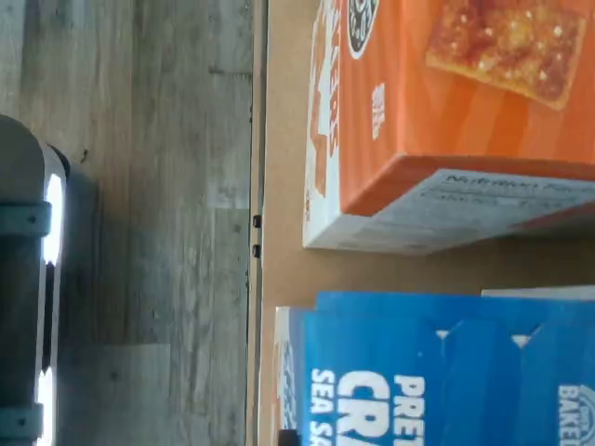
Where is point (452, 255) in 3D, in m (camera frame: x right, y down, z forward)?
(0.087, 0.014, 0.333)

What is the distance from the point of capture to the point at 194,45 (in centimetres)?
108.9

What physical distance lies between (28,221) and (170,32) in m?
0.566

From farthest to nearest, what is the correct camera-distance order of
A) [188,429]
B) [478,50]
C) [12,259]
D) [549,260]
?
[188,429] > [12,259] > [549,260] > [478,50]

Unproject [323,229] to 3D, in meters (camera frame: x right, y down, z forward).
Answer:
(0.008, -0.002, 0.251)

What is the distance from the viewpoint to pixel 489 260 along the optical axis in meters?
0.335

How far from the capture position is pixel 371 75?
0.511ft

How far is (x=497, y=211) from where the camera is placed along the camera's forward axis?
0.588 feet

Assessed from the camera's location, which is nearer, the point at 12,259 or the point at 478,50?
the point at 478,50

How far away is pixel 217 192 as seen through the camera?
1.056 meters

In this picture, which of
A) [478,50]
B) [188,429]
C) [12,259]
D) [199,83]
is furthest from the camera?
[199,83]

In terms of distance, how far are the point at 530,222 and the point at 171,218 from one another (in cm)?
90.2

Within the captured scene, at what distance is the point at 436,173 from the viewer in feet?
0.446

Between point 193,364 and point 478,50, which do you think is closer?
point 478,50

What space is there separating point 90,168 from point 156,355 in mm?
362

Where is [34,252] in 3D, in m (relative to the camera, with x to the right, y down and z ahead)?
(-0.329, 0.023, 0.686)

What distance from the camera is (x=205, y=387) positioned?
1.006 meters

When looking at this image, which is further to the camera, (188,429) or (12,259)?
(188,429)

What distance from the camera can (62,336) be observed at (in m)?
0.990

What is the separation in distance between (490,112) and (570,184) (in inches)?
1.26

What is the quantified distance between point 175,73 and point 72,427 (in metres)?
0.666

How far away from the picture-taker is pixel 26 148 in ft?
2.296

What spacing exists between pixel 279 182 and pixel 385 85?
19.8cm
